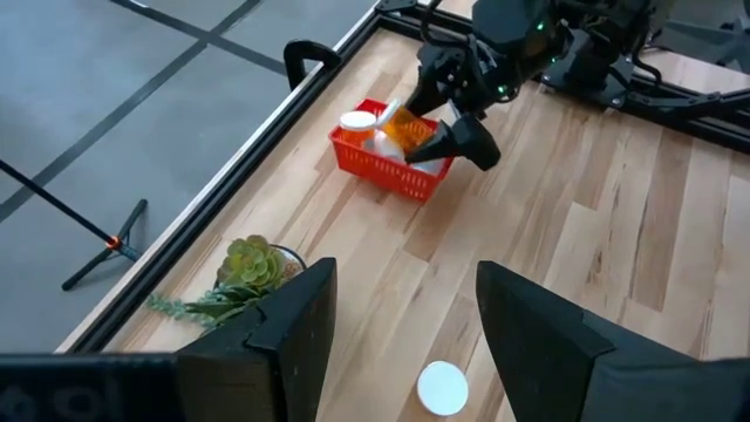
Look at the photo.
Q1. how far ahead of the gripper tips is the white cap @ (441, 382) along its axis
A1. Approximately 0.17 meters

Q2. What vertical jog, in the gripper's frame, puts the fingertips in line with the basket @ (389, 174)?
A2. Down: 0.06 meters

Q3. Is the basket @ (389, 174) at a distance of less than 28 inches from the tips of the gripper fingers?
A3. Yes

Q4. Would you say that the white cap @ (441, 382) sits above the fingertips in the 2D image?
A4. No

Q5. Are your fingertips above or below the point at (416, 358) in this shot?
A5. Above

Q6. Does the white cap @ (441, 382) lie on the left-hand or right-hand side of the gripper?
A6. Right

